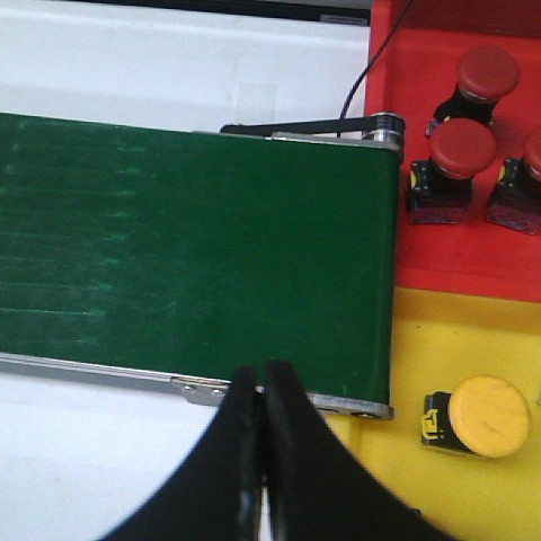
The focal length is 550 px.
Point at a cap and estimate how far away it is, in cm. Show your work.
Position in the image: (488, 408)
Opposite edges: (463, 442), (516, 389)
Apparent size = sqrt((516 - 463)^2 + (442 - 389)^2) = 75 px
Physical size ≈ 3.7 cm
Distance from the camera = focal length * physical size / apparent size = 550 * 3.7 / 75 = 27.1 cm
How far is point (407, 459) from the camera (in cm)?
32.8
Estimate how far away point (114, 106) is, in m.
0.436
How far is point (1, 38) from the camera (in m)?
0.467
